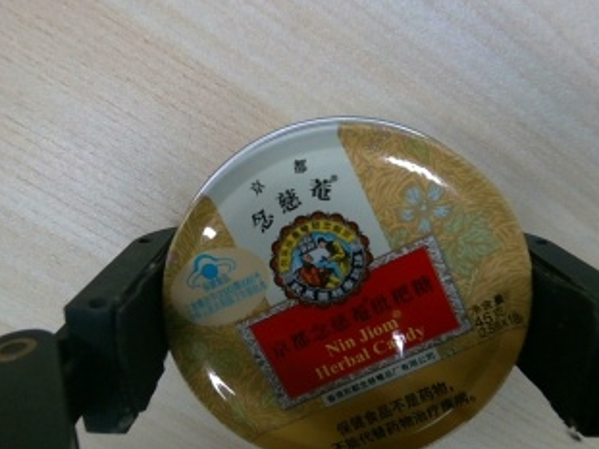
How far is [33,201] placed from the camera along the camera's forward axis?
9.9 cm

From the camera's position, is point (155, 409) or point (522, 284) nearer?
point (522, 284)

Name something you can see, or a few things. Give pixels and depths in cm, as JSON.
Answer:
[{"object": "round candy tin", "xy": [349, 291], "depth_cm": 6.8}]

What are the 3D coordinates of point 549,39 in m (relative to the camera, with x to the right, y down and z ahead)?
(0.054, -0.040, 0.090)

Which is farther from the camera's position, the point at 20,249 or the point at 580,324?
the point at 20,249

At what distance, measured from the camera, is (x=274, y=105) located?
9.4 centimetres

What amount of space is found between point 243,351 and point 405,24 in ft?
0.244

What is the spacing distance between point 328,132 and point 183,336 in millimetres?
41

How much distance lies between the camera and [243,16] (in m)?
0.089

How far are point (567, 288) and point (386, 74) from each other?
56 mm

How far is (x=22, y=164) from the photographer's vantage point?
0.097m

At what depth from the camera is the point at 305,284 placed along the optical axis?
0.222 ft

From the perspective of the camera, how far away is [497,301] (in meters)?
0.070

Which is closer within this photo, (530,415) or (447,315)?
(447,315)

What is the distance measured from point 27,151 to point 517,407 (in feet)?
0.454

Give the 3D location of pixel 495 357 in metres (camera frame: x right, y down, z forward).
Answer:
(0.034, 0.023, 0.072)

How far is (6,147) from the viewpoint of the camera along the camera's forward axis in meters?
0.096

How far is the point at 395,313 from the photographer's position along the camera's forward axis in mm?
69
